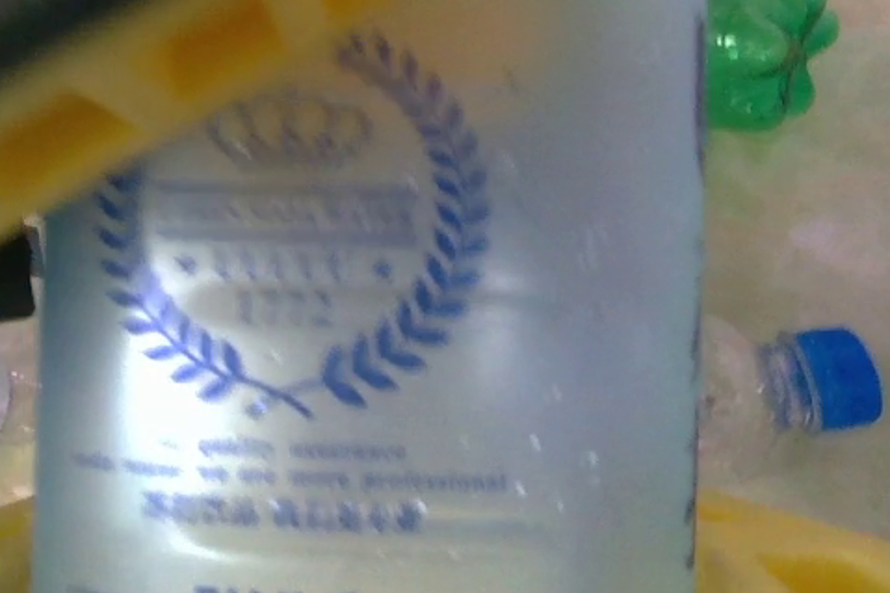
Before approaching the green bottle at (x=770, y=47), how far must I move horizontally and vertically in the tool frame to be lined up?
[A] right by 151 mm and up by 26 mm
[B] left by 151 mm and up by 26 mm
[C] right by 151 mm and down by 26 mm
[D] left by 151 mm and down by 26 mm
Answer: A
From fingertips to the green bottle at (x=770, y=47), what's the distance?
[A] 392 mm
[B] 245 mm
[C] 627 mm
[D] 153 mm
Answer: B
